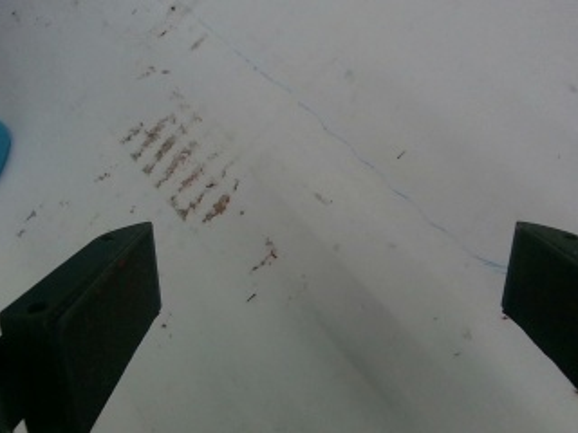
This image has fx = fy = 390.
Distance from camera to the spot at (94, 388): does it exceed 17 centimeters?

no

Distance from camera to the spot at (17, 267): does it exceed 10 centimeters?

yes

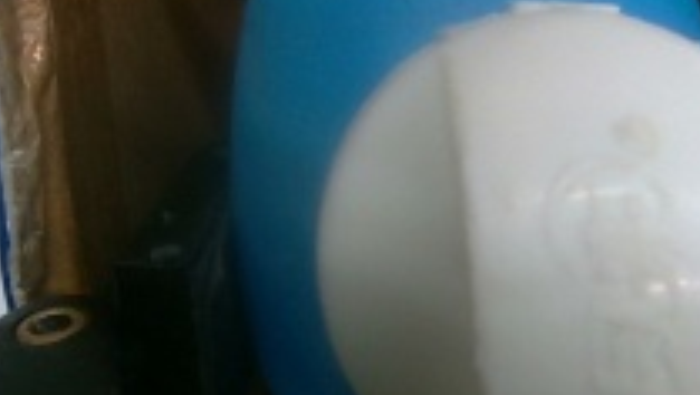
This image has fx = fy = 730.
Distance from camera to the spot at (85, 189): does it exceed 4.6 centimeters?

yes

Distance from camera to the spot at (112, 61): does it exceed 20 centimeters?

no

